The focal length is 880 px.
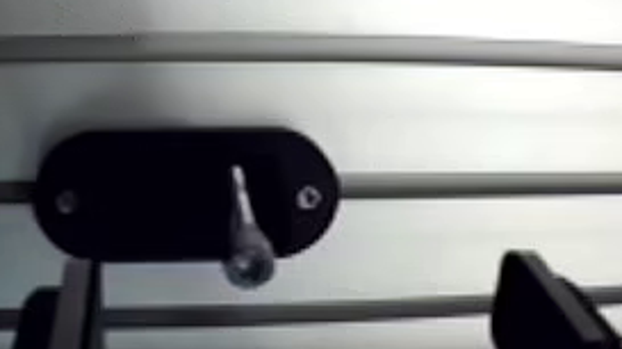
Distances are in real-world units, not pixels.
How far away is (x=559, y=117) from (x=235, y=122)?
12.3 centimetres

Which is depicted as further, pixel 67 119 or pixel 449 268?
pixel 449 268

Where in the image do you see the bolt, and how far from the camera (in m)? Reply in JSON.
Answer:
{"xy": [244, 233], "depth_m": 0.262}

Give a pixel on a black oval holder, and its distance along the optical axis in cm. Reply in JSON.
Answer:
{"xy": [146, 183], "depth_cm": 28.3}

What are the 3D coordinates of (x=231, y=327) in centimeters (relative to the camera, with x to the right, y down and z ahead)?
(-2.9, 5.7, 32.3)

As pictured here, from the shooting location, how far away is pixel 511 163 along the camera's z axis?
0.325 meters

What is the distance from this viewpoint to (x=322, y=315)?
33.2 centimetres

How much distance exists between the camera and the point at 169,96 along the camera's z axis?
0.290m

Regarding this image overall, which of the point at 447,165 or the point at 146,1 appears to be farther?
the point at 447,165

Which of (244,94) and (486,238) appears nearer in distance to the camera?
(244,94)

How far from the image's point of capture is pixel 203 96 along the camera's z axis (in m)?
0.292

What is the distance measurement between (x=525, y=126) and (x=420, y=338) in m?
0.092

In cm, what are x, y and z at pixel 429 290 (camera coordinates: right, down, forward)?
(4.6, 4.4, 33.5)

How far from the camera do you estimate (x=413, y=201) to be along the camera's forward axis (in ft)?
1.055

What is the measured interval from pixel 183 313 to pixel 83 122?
8.3 cm

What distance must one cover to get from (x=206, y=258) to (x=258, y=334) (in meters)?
0.049

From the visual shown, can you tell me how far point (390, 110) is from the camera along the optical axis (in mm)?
308

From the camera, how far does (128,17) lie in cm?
27.8

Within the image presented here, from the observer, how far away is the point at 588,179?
13.35 inches
